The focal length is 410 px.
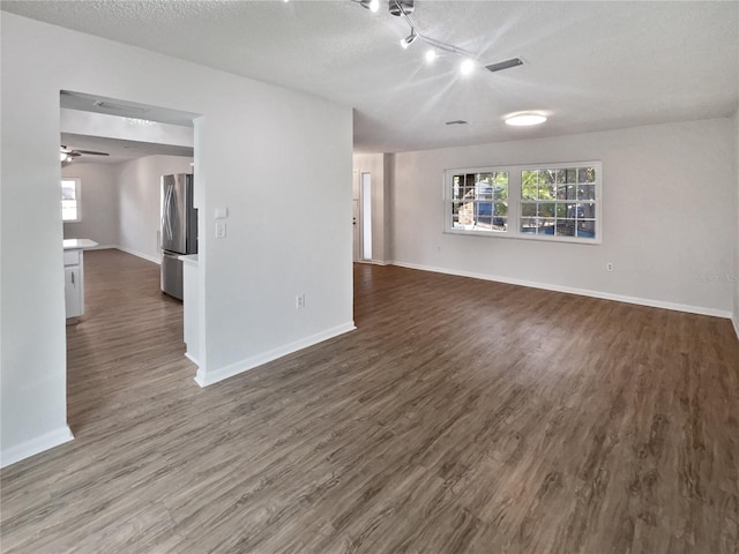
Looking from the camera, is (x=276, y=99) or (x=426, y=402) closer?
(x=426, y=402)

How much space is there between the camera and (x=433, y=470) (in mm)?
2125

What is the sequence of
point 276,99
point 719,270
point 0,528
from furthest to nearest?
point 719,270
point 276,99
point 0,528

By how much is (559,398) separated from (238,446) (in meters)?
2.19

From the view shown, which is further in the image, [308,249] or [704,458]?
[308,249]

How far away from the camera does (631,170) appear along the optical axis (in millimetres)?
5449

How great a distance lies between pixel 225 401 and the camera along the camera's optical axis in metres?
2.86

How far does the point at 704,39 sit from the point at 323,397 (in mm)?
3363

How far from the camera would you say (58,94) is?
229cm

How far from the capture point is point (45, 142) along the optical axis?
2248 millimetres

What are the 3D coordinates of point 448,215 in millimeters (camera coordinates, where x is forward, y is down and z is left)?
(7641, -1165, -1491)

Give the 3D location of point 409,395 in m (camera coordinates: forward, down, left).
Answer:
(2.96, 0.86, -0.29)

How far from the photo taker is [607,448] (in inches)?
91.0

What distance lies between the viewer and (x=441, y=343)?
4023mm

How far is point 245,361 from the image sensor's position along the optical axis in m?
3.40

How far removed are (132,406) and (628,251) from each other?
6033 millimetres

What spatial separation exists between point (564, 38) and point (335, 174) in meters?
2.26

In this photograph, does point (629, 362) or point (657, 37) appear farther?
point (629, 362)

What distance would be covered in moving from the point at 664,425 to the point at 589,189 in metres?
4.23

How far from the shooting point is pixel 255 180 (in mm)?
3346

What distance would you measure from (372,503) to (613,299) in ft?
17.1

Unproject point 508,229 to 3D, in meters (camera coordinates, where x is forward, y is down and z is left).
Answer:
(6.86, -0.81, -2.35)

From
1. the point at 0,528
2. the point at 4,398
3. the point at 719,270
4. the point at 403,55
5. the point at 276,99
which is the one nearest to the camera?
the point at 0,528
